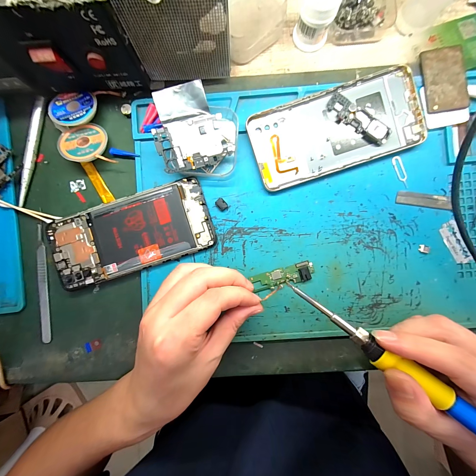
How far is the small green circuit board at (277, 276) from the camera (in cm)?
20.8
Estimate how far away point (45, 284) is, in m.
0.213
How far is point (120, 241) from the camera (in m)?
0.203
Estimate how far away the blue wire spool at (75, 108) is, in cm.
20.8
